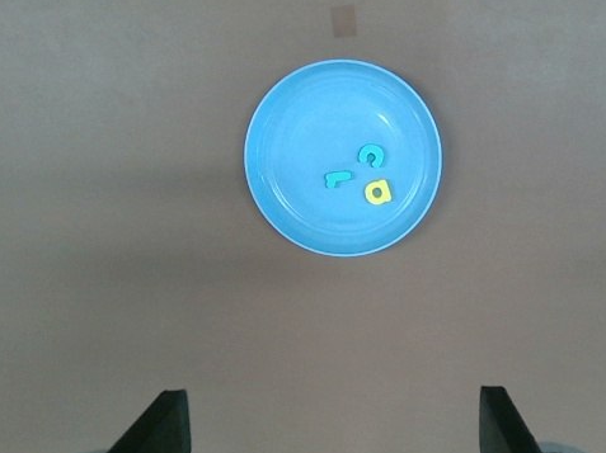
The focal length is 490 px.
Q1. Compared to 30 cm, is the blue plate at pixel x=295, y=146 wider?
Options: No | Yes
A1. No

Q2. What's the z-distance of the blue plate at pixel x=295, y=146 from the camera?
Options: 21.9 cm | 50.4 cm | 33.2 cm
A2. 50.4 cm

